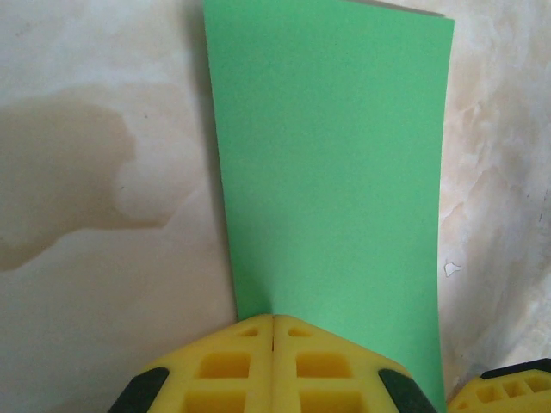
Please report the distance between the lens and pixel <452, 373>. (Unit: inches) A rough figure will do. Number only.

7

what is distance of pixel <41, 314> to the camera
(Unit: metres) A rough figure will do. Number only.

0.06

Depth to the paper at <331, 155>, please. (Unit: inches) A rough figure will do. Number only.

4

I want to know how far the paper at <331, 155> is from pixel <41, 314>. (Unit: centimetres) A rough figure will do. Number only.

8

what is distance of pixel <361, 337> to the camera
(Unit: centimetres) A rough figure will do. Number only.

12

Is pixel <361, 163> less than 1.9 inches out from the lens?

no

